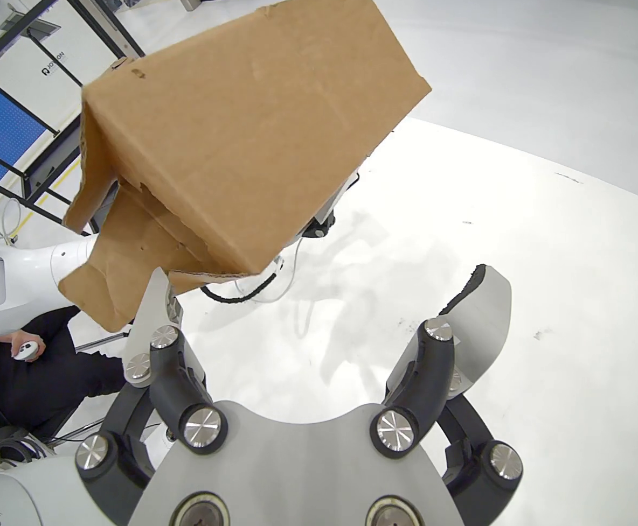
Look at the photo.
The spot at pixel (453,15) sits 163 cm from the camera.
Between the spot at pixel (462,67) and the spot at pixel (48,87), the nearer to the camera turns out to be the spot at pixel (462,67).
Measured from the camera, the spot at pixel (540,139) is 111 cm away.
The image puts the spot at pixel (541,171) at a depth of 36 cm.
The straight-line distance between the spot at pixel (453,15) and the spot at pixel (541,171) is 210 cm.
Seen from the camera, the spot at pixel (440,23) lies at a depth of 164 cm.
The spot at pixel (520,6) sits 147 cm from the camera.
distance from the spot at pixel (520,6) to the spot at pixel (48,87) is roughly 514 cm
